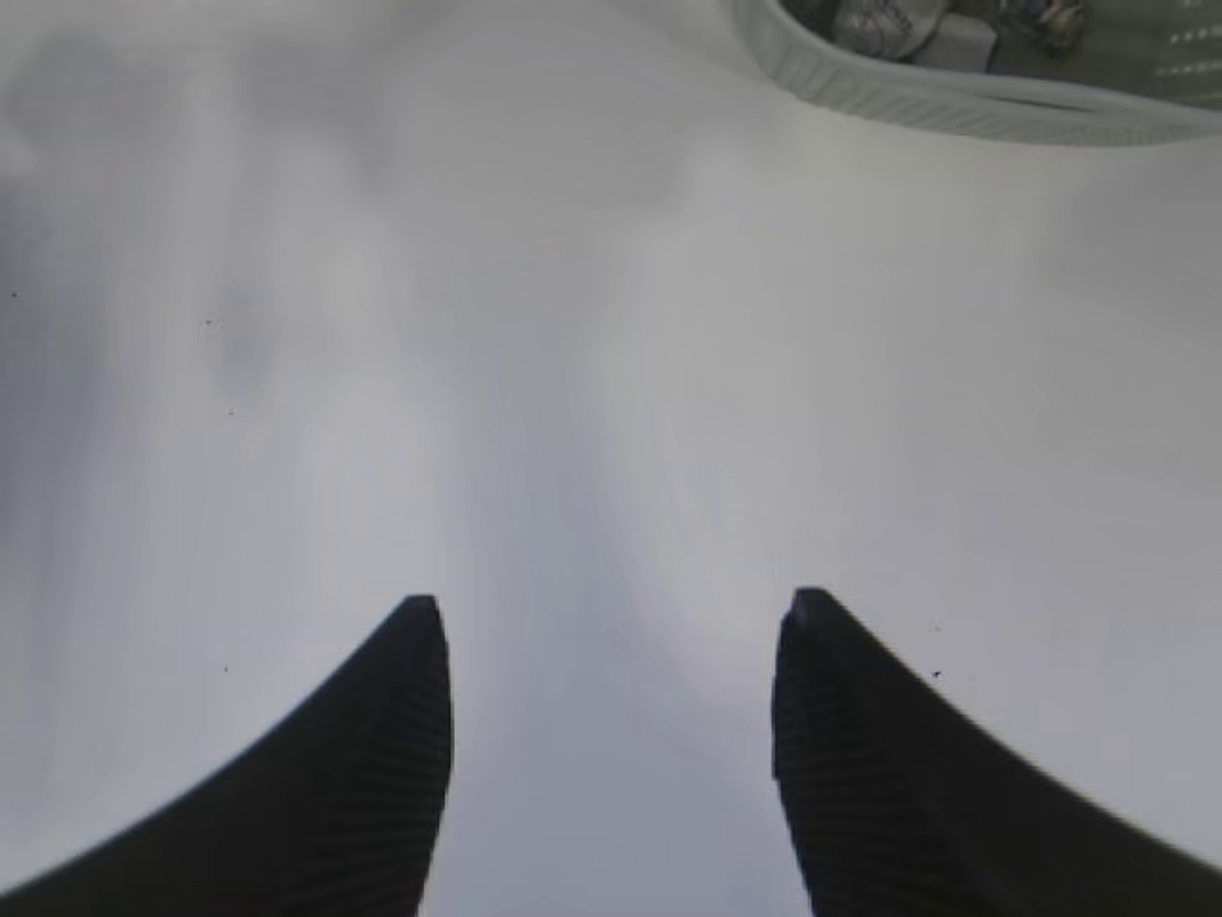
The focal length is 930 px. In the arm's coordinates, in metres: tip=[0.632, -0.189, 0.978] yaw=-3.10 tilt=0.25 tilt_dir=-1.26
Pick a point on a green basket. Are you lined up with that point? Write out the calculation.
Green basket: at (1020, 109)
Where the gripper would land: (632, 393)
Error right in the picture ≈ 0.089 m
Error up in the picture ≈ 0.076 m
Picture right, in the arm's axes = (cos(yaw), sin(yaw)) = (cos(-3.10), sin(-3.10)) = (-0.999, -0.042)
Picture up, in the arm's axes = (-sin(yaw), cos(yaw)) = (0.042, -0.999)
Move = error right × picture right + error up × picture up = 0.089 × (-0.999, -0.042) + 0.076 × (0.042, -0.999) = (-0.086, -0.080) m
New position = tip + move = (0.632, -0.189) + (-0.086, -0.080) = (0.546, -0.269) m
Length of the move = √((-0.086)² + (-0.080)²) = 0.117 m
Lined up (within 0.02 m)? 0.117 ≥ 0.02, so no
